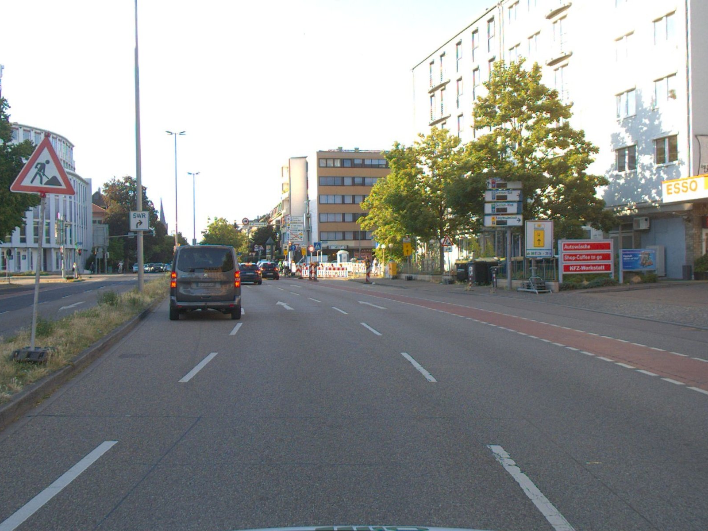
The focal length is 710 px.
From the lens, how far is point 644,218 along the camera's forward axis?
35844 millimetres

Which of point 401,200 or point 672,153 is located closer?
point 672,153

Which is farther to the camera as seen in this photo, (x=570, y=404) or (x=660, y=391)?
(x=660, y=391)

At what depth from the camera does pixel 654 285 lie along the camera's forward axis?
31237 mm

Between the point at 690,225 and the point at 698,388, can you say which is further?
the point at 690,225

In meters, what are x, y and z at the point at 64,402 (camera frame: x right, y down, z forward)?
(-3.13, 1.42, 7.67)

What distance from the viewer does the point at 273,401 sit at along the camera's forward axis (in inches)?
304

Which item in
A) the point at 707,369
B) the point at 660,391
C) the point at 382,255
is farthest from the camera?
the point at 382,255

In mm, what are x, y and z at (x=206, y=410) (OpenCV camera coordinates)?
(-1526, 1434, 7384)

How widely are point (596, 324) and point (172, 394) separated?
40.5 feet

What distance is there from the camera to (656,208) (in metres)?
35.5

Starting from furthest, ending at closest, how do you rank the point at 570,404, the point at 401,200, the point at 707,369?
the point at 401,200 > the point at 707,369 > the point at 570,404

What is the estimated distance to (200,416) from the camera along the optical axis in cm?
703

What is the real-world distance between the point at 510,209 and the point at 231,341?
23638 millimetres

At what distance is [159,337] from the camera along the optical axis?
46.1 feet

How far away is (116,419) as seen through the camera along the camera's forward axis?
684 cm

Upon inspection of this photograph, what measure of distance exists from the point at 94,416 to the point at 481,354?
22.0 feet

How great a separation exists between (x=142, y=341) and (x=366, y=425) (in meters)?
7.85

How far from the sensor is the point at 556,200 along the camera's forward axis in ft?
129

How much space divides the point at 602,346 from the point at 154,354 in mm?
7781

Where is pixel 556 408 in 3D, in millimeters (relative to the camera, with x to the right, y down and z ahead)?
(2099, 1416, 7494)

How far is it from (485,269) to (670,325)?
22.7m

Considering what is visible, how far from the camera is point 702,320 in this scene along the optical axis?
59.8 ft
